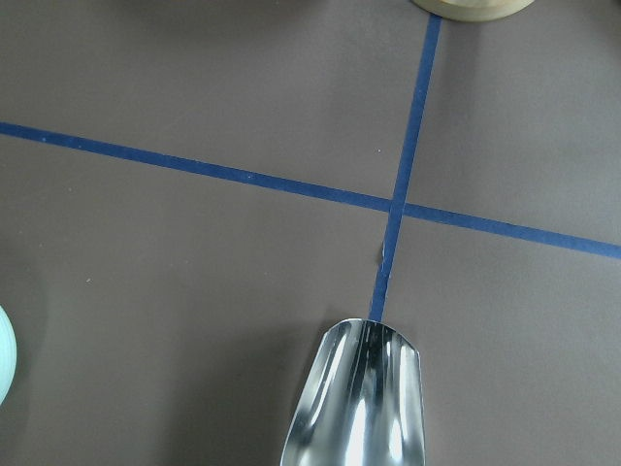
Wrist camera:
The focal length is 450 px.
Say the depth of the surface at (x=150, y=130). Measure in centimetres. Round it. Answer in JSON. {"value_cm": 36}
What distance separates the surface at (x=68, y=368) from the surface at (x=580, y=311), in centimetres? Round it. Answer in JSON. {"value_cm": 39}
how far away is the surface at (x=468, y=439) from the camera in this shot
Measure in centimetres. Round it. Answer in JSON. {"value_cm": 33}
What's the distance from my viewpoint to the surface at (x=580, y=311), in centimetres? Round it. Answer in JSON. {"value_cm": 34}
